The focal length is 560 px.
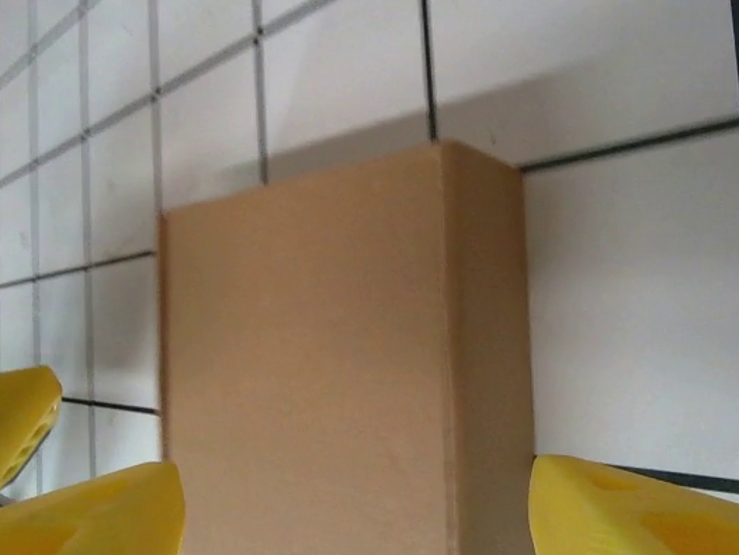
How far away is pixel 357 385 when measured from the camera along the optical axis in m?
0.173

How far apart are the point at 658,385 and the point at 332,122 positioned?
0.167 metres

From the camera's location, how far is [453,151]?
0.524 ft

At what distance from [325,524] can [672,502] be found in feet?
0.427

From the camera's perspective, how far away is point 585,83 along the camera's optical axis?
7.22 inches

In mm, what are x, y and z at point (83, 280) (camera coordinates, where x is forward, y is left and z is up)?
(404, 215, -2)

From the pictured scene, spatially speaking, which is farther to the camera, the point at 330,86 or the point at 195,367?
the point at 330,86

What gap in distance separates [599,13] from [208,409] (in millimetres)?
200

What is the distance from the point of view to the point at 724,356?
15.8 centimetres

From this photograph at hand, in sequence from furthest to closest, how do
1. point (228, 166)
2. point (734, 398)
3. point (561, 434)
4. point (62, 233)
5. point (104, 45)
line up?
point (62, 233), point (104, 45), point (228, 166), point (561, 434), point (734, 398)

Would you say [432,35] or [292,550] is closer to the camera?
[292,550]

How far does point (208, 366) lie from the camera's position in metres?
0.222

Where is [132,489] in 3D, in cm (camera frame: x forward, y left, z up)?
(7.7, 3.4, -3.0)

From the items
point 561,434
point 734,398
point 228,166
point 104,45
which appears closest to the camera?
point 734,398

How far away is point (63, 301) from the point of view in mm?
425

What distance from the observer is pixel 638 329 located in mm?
172

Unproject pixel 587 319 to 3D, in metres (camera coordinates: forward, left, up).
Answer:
(0.181, -0.070, -0.014)

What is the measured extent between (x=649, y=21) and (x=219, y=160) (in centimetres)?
21.3

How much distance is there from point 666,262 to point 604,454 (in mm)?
62

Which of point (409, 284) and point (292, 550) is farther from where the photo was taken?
point (292, 550)

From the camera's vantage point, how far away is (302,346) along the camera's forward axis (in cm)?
18.9

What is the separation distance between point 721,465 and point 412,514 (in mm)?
87

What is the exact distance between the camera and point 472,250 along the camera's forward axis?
16.5 cm
